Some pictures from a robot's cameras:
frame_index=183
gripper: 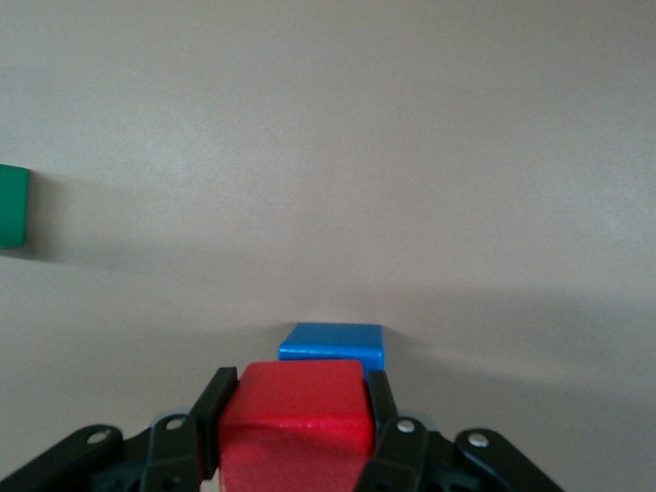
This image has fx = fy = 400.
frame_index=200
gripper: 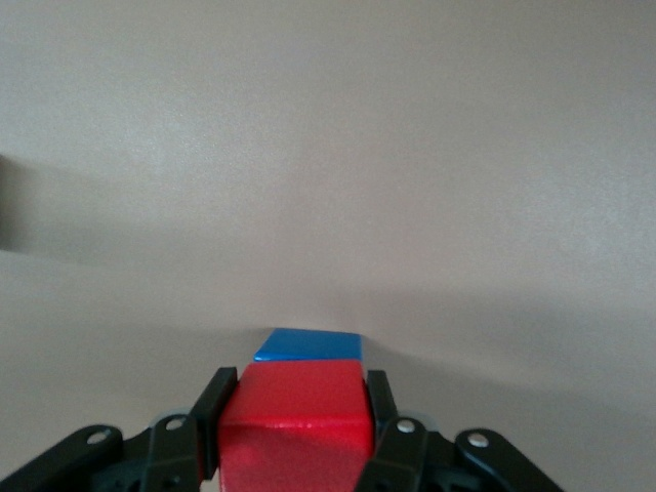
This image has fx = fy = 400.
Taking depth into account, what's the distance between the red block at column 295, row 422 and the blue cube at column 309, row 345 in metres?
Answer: 0.078
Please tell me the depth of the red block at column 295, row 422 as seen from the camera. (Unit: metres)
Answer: 0.129
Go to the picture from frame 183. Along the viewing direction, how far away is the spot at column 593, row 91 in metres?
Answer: 0.214
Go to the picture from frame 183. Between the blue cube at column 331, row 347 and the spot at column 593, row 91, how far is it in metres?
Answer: 0.197
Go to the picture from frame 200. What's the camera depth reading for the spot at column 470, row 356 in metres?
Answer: 0.227
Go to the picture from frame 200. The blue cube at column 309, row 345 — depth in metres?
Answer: 0.207
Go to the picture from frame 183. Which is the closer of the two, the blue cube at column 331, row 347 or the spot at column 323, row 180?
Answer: blue cube at column 331, row 347
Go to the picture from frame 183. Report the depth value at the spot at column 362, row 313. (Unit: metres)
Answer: 0.235
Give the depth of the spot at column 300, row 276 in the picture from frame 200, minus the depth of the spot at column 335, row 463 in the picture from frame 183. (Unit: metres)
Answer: 0.100
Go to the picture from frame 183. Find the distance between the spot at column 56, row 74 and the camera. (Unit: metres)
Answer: 0.249
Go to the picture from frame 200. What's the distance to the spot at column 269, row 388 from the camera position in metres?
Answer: 0.148
